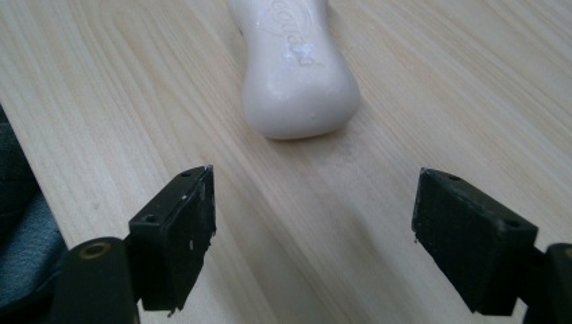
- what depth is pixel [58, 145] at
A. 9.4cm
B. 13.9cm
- B
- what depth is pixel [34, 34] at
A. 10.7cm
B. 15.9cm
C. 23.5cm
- B
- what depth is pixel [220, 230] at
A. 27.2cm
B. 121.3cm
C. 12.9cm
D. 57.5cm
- C
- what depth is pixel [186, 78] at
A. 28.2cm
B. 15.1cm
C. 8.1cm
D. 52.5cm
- B
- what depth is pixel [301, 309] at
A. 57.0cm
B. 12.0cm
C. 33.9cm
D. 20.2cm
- B
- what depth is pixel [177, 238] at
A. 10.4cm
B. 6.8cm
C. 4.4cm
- B
